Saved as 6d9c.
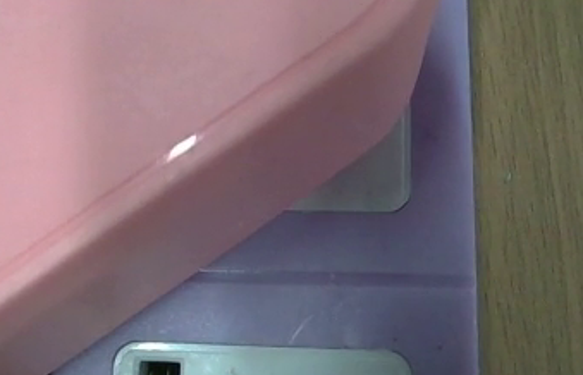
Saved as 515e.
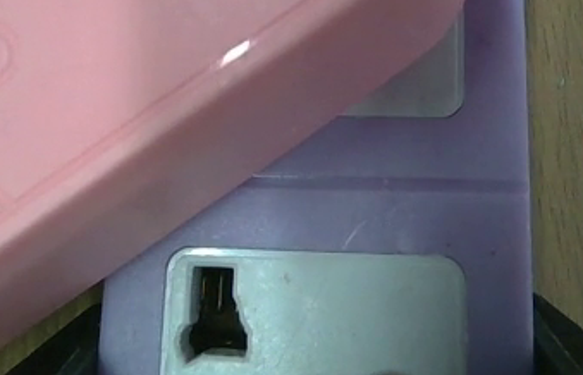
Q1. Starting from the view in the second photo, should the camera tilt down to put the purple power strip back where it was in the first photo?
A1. no

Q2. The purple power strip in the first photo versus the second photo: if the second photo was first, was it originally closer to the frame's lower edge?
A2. no

